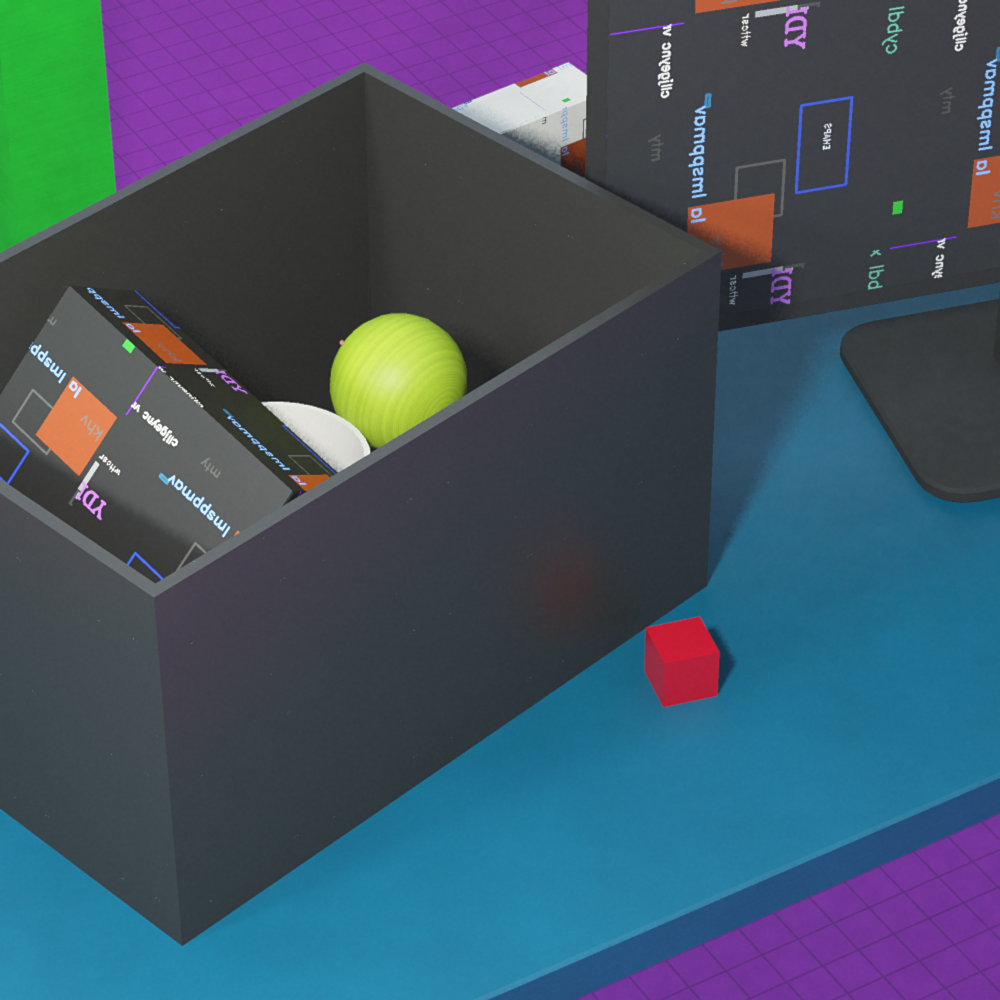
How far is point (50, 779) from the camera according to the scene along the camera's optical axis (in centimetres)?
174.8

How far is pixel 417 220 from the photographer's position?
196.6 cm

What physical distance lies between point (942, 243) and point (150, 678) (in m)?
0.581

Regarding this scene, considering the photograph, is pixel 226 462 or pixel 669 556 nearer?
pixel 226 462

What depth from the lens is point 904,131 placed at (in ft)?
6.317

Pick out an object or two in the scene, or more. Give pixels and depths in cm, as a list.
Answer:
- cube [681,661]: 184.6 cm

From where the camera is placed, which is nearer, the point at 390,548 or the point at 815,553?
the point at 390,548

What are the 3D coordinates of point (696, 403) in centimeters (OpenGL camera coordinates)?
(10.2, 5.0, -185.0)

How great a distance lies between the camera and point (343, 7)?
13.668ft

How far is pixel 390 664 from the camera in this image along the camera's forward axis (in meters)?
1.751

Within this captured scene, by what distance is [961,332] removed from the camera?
6.912 feet

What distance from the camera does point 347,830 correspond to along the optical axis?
1.788 meters

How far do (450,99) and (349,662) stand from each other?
2.344 m

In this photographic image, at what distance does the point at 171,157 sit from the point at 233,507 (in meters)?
2.292

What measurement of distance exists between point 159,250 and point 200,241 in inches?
1.16

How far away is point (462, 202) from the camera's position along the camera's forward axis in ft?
6.328

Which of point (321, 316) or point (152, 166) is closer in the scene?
point (321, 316)

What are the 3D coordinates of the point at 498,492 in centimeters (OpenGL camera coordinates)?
(-0.1, 0.4, -175.3)
